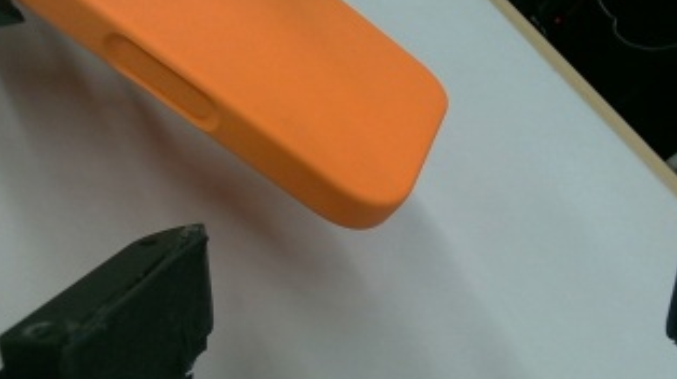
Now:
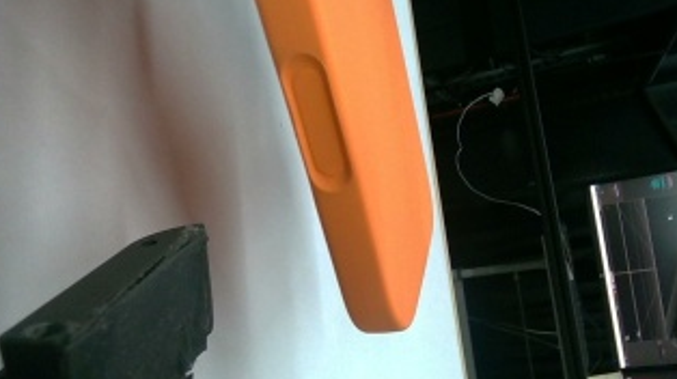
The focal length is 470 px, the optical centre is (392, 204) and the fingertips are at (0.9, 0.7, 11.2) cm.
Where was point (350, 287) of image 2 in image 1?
[303, 197]
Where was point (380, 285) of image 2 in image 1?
[326, 183]
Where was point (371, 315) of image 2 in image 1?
[337, 209]
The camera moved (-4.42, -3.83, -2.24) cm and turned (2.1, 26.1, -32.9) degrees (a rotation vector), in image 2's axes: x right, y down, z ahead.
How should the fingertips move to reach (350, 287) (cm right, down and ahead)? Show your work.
Same point in image 1: (303, 197)
Lens distortion: small
With the camera's turn undone = (303, 197) rotated by (-2.1, -26.1, 32.9) degrees = (74, 87)
Parallax in x = 74 − 350 = -276 px
Pixels from centre = 74 − 392 = -318 px
Depth = (focal length × move right − pixels from centre × move ahead) / parallax = (470 × (-4.42) − (-318) × (-2.24)) / (-276) = (-2077.4 − 712.32) / (-276) = -2789.72 / (-276) = 10.1 cm
Right of the camera = (x − centre x) × depth / focal length = (350 − 392) × 10.1 / 470 = -0.9 cm
Down from the camera = (y − centre y) × depth / focal length = (287 − 204) × 10.1 / 470 = 1.8 cm
Offset = (right, down, depth) − fingertips = (-0.9, 1.8, 10.1) − (0.9, 0.7, 11.2) = (-1.8, 1.1, -1.1) cm
If I closed now, would that point be between the fingertips? yes
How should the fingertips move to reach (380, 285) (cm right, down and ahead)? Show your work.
Same point in image 1: (326, 183)
Lens distortion: small
With the camera's turn undone = (326, 183) rotated by (-2.1, -26.1, 32.9) degrees = (112, 91)
Parallax in x = 112 − 380 = -268 px
Pixels from centre = 112 − 392 = -280 px
Depth = (focal length × move right − pixels from centre × move ahead) / parallax = (470 × (-4.42) − (-280) × (-2.24)) / (-268) = (-2077.4 − 627.2) / (-268) = -2704.6 / (-268) = 10.1 cm
Right of the camera = (x − centre x) × depth / focal length = (380 − 392) × 10.1 / 470 = -0.3 cm
Down from the camera = (y − centre y) × depth / focal length = (285 − 204) × 10.1 / 470 = 1.7 cm
Offset = (right, down, depth) − fingertips = (-0.3, 1.7, 10.1) − (0.9, 0.7, 11.2) = (-1.2, 1.0, -1.1) cm
If I closed now, would that point be between the fingertips? yes
